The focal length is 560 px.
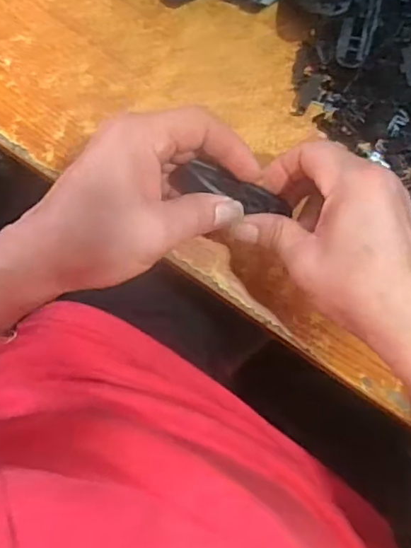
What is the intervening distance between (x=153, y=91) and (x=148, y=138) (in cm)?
11.9

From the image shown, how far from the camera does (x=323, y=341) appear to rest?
1.238 feet

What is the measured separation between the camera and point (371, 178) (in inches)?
10.79

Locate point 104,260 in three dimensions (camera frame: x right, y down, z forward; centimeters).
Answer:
(-4.9, -0.7, 27.1)

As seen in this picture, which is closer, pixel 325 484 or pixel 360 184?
pixel 360 184

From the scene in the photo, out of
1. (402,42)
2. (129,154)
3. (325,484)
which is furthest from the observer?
(325,484)

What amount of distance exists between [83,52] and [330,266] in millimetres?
227

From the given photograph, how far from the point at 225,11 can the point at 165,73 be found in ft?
0.208

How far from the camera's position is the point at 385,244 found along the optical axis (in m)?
0.268

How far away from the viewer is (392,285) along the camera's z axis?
0.265 metres

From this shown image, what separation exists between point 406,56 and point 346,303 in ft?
0.645

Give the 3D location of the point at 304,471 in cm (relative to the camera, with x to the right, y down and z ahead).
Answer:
(7.4, 14.6, 42.1)

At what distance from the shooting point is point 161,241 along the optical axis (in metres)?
0.281

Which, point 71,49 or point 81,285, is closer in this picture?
point 81,285

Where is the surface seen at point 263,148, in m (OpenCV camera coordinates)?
(0.040, -0.087, 0.383)

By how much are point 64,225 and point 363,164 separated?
0.150m

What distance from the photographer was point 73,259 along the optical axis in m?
0.269

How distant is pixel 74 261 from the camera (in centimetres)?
27.0

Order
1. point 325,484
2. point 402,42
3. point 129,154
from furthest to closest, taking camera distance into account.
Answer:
1. point 325,484
2. point 402,42
3. point 129,154

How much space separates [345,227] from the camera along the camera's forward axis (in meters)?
0.272

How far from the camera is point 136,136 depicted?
0.897 ft

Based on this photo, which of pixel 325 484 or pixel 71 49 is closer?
pixel 71 49

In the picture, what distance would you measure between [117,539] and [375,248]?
173 mm
